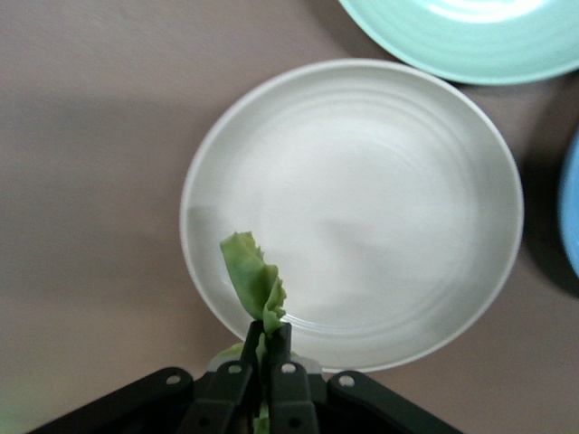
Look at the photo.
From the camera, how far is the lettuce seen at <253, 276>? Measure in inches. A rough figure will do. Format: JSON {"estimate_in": 6}
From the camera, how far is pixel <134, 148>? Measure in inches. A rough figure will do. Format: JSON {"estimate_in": 9}
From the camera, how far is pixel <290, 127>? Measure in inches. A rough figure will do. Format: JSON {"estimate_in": 8}
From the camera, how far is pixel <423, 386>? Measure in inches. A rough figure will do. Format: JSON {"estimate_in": 11}
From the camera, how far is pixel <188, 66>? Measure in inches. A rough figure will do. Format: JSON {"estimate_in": 8}
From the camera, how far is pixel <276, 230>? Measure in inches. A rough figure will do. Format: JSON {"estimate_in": 9}
